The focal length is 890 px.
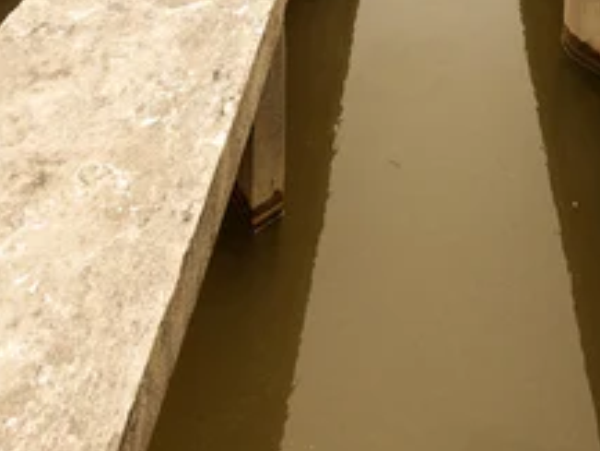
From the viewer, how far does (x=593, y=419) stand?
1.32 m

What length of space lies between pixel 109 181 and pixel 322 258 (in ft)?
1.84

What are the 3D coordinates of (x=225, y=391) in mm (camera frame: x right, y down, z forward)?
(-111, 261, 1459)

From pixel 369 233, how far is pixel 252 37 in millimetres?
446

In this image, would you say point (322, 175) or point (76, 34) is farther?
point (322, 175)

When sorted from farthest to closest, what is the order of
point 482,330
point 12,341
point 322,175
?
point 322,175
point 482,330
point 12,341

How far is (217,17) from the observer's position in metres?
1.63

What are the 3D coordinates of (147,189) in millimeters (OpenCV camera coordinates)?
(-194, -49, 1211)

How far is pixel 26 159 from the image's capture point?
130cm

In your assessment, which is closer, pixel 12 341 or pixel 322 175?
pixel 12 341

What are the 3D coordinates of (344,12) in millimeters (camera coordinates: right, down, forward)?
(137, -636, 2627)

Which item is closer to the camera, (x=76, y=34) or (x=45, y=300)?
(x=45, y=300)

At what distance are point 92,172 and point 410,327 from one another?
0.58m

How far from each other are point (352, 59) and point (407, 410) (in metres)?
1.23

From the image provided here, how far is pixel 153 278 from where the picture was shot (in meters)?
1.07

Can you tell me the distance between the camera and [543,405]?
1343 millimetres

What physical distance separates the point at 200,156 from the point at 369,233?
56cm

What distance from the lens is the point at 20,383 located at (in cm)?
96

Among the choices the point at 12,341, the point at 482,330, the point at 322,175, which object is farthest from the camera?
the point at 322,175

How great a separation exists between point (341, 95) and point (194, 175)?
1.06m

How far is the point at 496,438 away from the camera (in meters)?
1.31

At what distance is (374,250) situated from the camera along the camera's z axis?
1694mm

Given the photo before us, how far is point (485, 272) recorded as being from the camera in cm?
160
